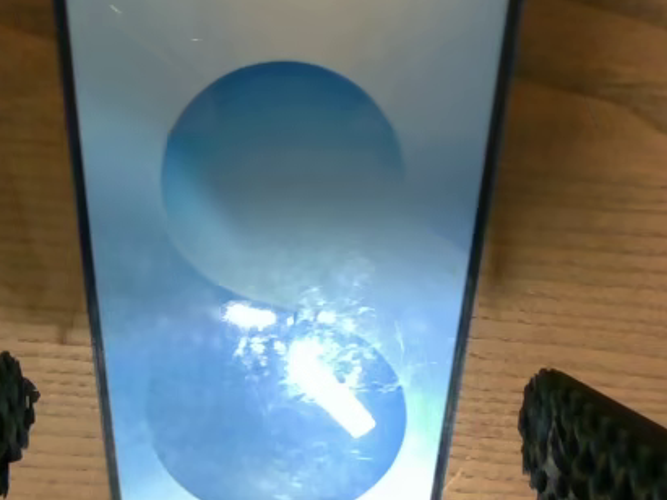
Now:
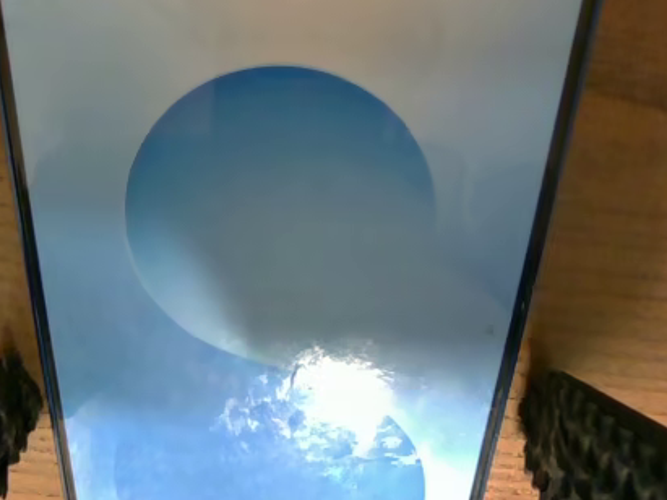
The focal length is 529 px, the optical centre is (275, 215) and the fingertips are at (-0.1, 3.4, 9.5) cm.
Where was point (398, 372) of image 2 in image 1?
[379, 312]
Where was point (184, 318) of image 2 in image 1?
[204, 269]
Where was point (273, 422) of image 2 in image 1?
[279, 356]
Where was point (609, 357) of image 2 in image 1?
[554, 300]
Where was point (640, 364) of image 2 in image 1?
[579, 305]
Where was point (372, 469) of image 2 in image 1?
[362, 396]
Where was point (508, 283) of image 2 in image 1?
[464, 235]
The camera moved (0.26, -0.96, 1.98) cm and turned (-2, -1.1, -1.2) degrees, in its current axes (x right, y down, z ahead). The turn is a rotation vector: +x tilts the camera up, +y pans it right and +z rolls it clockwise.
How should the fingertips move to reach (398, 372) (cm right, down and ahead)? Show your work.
In image 1: (379, 312)
Lens distortion: small
With the camera's turn undone = (379, 312) rotated by (2, 1.1, 1.2) degrees = (387, 296)
Parallax in y = 296 - 372 = -76 px
Pixels from centre = 296 - 215 = 81 px
Depth = (focal length · move down - pixels from centre · move ahead) / parallax = (529 · (-0.96) - 81 · 1.98) / (-76) = (-507.84 - 160.38) / (-76) = -668.22 / (-76) = 8.8 cm
Right of the camera = (x - centre x) · depth / focal length = (398 - 275) · 8.8 / 529 = 2.0 cm
Down from the camera = (y - centre y) · depth / focal length = (372 - 215) · 8.8 / 529 = 2.6 cm
From the fingertips = (right, down, depth) - fingertips = (2.0, 2.6, 8.8) - (-0.1, 3.4, 9.5) = (2.1, -0.8, -0.7) cm
Would closing now pinch that exact spot? maybe
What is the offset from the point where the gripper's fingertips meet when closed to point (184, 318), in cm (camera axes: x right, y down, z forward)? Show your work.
In image 1: (204, 269)
Lens distortion: small
With the camera's turn undone = (204, 269) rotated by (2, 1.1, 1.2) degrees = (214, 249)
Parallax in y = 249 - 318 = -69 px
Pixels from centre = 249 - 215 = 34 px
Depth = (focal length · move down - pixels from centre · move ahead) / parallax = (529 · (-0.96) - 34 · 1.98) / (-69) = (-507.84 - 67.32) / (-69) = -575.16 / (-69) = 8.3 cm
Right of the camera = (x - centre x) · depth / focal length = (184 - 275) · 8.3 / 529 = -1.4 cm
Down from the camera = (y - centre y) · depth / focal length = (318 - 215) · 8.3 / 529 = 1.6 cm
From the fingertips = (right, down, depth) - fingertips = (-1.4, 1.6, 8.3) - (-0.1, 3.4, 9.5) = (-1.3, -1.8, -1.2) cm
Would closing now pinch that exact spot? no
